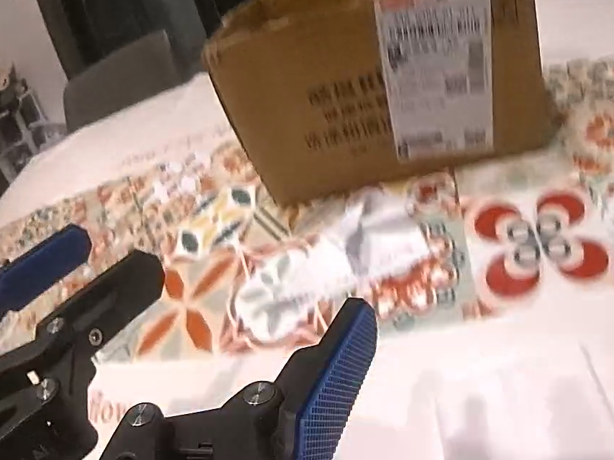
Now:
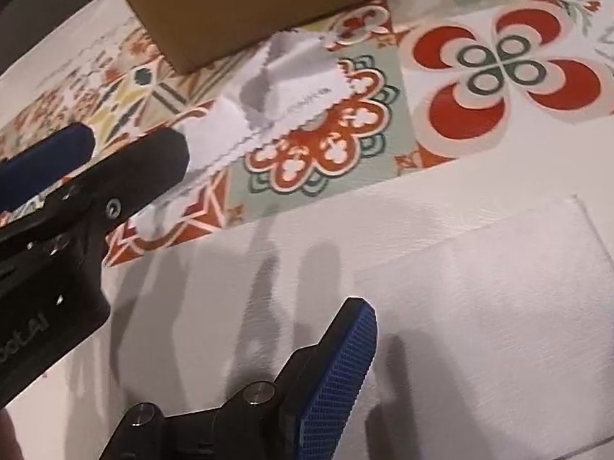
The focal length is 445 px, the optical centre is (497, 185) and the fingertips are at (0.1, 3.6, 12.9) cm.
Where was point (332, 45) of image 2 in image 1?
[412, 209]
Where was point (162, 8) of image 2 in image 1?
[273, 156]
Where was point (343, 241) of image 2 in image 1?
[424, 364]
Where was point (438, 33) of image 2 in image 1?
[494, 210]
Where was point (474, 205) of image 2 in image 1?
[516, 347]
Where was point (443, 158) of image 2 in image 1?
[495, 311]
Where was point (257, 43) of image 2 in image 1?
[348, 193]
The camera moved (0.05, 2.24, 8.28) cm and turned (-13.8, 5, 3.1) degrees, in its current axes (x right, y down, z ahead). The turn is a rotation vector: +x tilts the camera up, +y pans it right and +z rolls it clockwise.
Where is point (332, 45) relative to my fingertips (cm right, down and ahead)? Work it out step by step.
In image 1: (412, 209)
Lens distortion: too large to triangulate
Depth ≈ 22.3 cm
Right of the camera ≈ -9.0 cm
Down from the camera ≈ -7.7 cm
From the fingertips = (right, down, depth) − fingertips = (-9.0, -7.7, 22.3) − (0.1, 3.6, 12.9) = (-9.1, -11.3, 9.4) cm
Between the fingers? no
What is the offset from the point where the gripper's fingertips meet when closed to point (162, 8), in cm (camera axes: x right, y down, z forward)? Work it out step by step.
In image 1: (273, 156)
Lens distortion: too large to triangulate
Depth ≈ 18.9 cm
Right of the camera ≈ -19.6 cm
Down from the camera ≈ -10.3 cm
From the fingertips = (right, down, depth) − fingertips = (-19.6, -10.3, 18.9) − (0.1, 3.6, 12.9) = (-19.7, -13.9, 6.0) cm
Between the fingers? no
